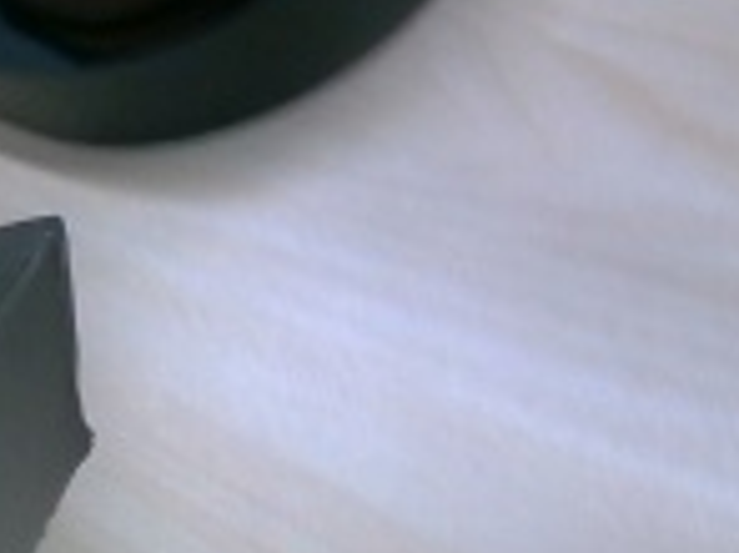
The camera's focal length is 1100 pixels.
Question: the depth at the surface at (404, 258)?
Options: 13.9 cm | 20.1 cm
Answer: 20.1 cm

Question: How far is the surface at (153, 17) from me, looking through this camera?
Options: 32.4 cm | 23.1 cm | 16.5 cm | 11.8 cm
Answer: 23.1 cm

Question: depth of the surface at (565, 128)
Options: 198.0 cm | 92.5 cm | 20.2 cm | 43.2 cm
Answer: 20.2 cm

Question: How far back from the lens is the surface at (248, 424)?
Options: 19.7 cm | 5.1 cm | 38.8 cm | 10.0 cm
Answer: 19.7 cm

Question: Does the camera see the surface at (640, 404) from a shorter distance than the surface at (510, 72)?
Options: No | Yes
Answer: Yes

